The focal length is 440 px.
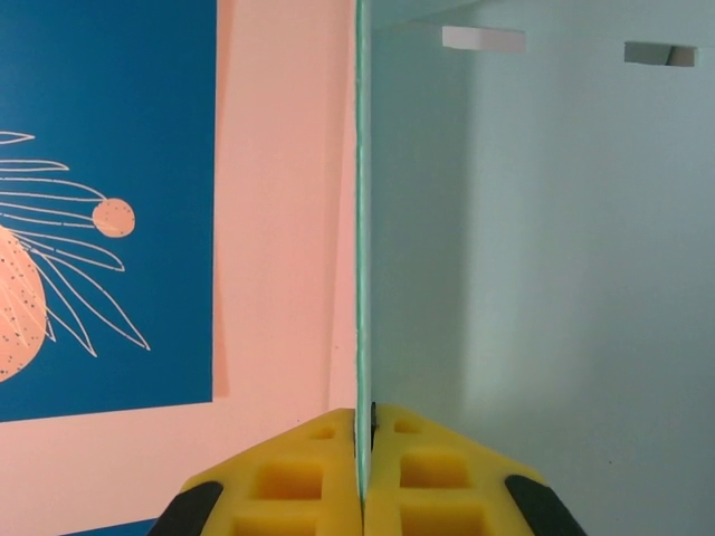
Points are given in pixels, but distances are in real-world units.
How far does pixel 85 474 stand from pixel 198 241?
0.255m

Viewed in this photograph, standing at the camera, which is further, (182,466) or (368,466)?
(182,466)

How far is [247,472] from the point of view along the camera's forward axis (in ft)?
0.214

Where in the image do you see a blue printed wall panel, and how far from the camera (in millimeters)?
(112, 168), 397 millimeters

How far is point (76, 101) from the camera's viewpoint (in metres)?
0.380

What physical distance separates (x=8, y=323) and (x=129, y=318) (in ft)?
0.318

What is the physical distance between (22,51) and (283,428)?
43.0 centimetres

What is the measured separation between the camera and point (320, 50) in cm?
44.1

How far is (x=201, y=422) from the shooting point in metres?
0.461

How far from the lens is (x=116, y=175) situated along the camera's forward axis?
399 millimetres

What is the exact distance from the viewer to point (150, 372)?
436mm

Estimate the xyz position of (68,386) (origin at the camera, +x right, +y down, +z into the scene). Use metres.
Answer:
(-0.274, 0.113, 0.412)

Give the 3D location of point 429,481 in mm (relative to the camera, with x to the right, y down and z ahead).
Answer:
(12, 36, 73)

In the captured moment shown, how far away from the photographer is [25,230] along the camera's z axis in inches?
15.02

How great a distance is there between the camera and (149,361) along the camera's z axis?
1.423ft

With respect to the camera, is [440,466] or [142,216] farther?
[142,216]

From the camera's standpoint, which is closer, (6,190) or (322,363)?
(6,190)

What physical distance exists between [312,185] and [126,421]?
0.302 m
